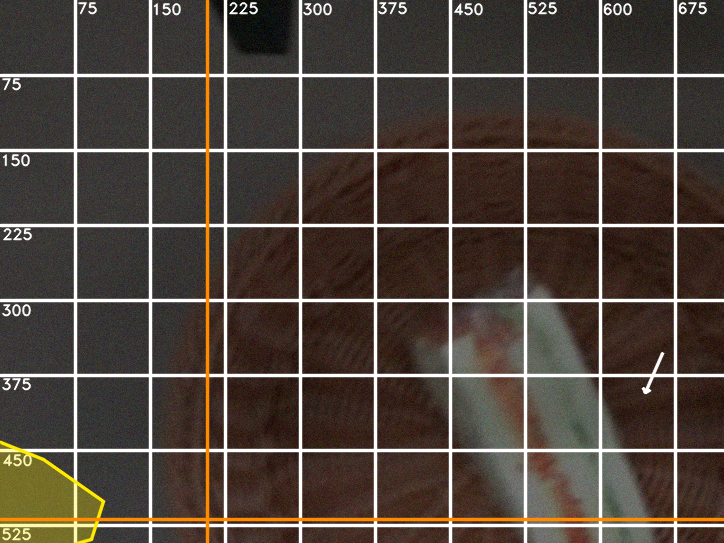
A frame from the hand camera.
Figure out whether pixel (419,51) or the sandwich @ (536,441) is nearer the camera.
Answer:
sandwich @ (536,441)
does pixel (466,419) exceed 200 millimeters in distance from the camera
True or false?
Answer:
true
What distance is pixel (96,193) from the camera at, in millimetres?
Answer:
568
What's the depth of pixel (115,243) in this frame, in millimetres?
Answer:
559
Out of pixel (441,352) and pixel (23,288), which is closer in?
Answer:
pixel (441,352)
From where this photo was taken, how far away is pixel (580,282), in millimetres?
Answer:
516
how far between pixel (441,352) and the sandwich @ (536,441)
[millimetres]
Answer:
53
